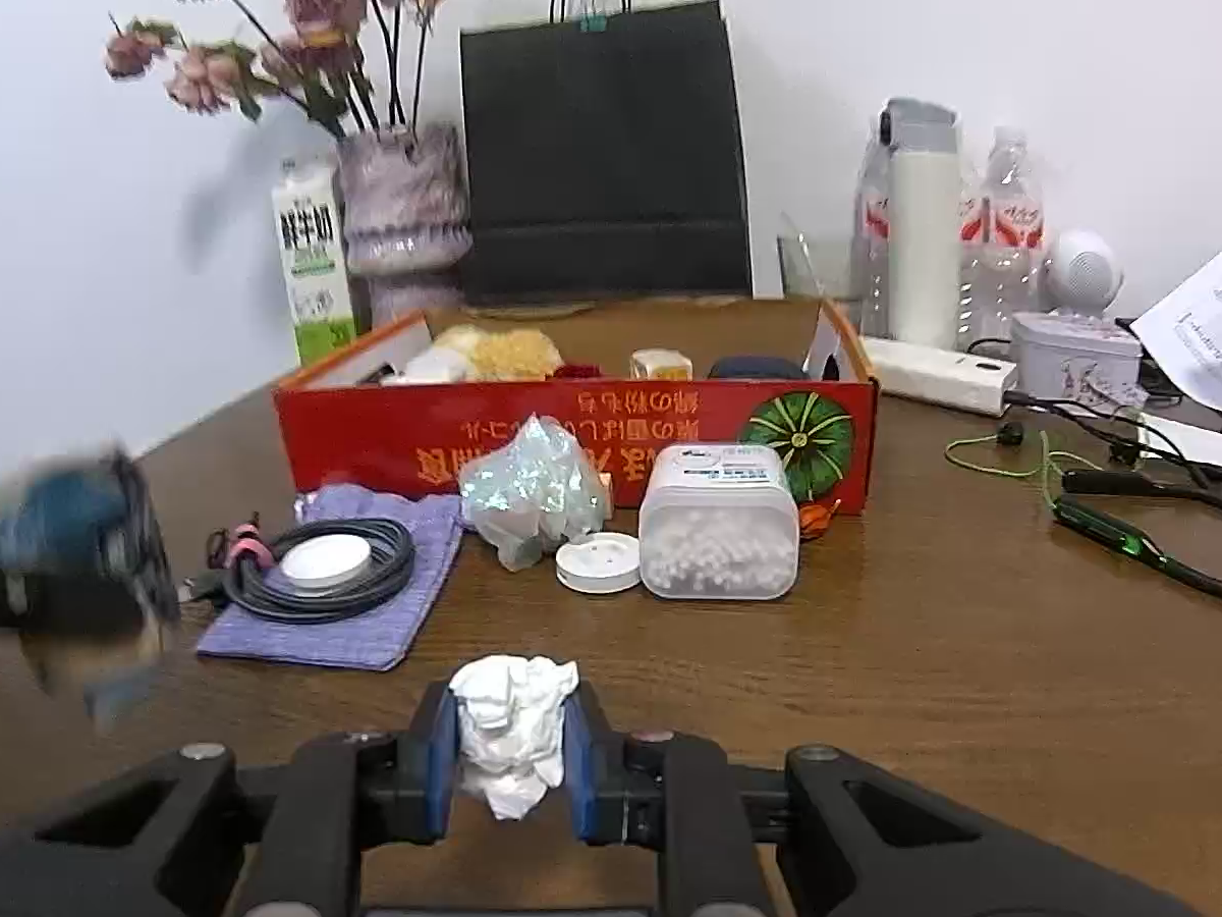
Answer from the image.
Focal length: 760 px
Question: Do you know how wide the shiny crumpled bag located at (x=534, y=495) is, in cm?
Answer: 6.0 cm

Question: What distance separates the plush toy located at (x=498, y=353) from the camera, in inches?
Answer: 21.4 in

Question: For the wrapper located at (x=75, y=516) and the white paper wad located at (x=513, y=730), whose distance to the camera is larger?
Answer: the wrapper

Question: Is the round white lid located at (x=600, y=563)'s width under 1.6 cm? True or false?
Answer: false

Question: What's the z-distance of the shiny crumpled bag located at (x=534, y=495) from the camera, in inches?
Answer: 13.0 in

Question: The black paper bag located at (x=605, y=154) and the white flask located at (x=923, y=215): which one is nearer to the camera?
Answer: the white flask

